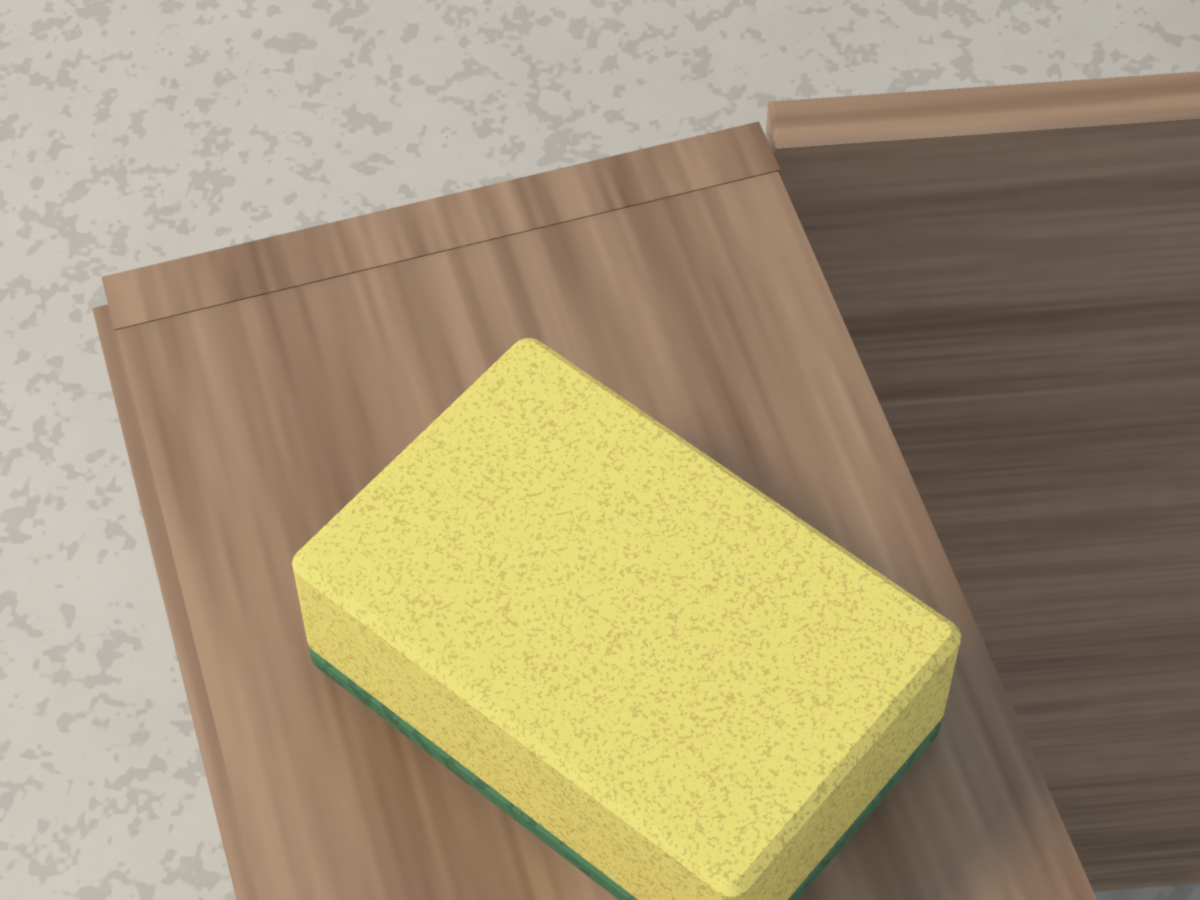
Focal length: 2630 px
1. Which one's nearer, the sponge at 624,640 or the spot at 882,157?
The sponge at 624,640.
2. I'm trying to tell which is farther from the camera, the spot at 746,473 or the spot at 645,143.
The spot at 645,143.
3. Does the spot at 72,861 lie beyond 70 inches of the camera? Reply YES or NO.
NO.
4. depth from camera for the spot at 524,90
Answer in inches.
46.6 inches.
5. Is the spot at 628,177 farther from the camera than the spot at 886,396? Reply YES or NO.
NO.
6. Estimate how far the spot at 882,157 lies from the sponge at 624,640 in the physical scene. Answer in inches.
6.6 inches.
